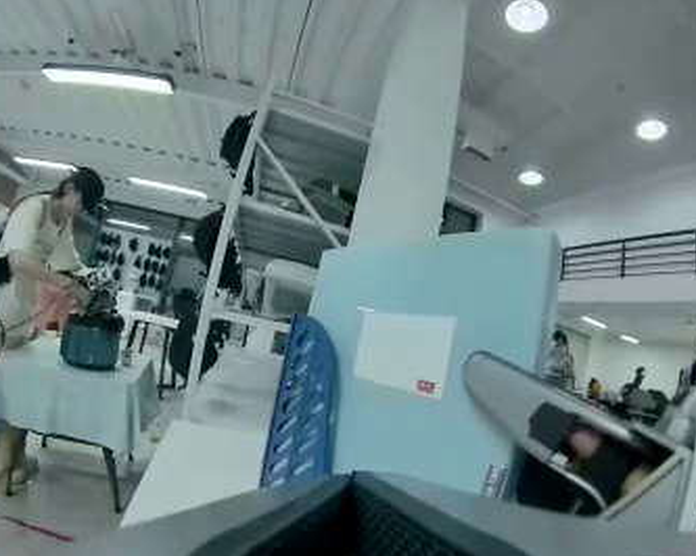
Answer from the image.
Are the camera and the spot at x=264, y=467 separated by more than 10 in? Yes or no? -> yes
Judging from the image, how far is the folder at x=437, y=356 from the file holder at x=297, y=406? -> 167 mm
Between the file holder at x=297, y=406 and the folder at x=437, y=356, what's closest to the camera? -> the folder
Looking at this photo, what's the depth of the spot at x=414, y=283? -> 240 mm
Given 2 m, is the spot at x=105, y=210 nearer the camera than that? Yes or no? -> no
